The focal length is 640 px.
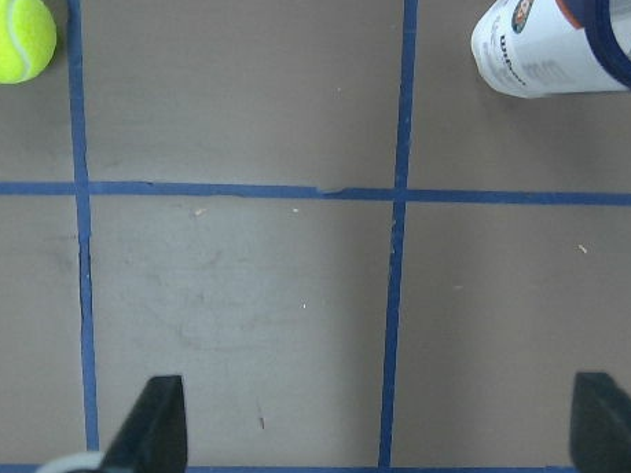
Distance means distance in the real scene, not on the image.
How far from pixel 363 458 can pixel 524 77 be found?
13.10 inches

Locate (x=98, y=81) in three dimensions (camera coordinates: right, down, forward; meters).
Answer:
(-0.157, -0.112, 0.467)

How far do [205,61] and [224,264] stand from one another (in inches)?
6.00

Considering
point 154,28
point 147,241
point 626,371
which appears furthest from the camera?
point 626,371

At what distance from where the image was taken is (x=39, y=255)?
494 millimetres

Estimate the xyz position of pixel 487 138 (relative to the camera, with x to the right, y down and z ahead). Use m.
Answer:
(0.129, -0.074, 0.480)

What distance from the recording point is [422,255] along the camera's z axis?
0.500 m

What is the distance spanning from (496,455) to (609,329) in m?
0.141

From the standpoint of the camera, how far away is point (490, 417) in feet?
1.744

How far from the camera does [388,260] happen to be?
0.500 metres

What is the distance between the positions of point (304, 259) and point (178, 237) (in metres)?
0.098

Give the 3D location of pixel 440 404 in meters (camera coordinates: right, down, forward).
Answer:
(0.103, 0.139, 0.529)

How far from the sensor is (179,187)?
48.5 centimetres

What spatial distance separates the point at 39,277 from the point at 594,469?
455mm

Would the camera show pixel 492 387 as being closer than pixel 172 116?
No

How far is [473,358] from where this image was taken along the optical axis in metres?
0.520

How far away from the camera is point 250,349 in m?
0.515

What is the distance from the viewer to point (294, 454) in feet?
1.758

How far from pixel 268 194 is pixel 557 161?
0.726ft

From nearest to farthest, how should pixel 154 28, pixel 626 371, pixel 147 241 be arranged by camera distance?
pixel 154 28, pixel 147 241, pixel 626 371

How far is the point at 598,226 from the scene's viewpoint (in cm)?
49.7

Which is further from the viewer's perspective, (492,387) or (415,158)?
(492,387)

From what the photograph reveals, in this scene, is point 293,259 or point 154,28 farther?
point 293,259
